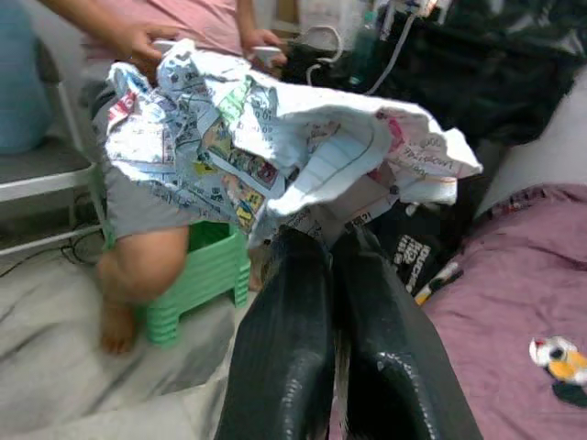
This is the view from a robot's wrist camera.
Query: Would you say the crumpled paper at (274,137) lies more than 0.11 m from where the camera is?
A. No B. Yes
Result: A
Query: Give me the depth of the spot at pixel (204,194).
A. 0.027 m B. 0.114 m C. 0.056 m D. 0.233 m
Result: B
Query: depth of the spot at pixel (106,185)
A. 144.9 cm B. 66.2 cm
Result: B
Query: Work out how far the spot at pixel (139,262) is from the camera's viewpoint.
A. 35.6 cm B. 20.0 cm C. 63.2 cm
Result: C
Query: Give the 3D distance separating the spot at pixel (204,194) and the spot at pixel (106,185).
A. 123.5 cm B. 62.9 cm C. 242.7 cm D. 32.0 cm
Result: B
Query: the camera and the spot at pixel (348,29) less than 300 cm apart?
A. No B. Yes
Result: B
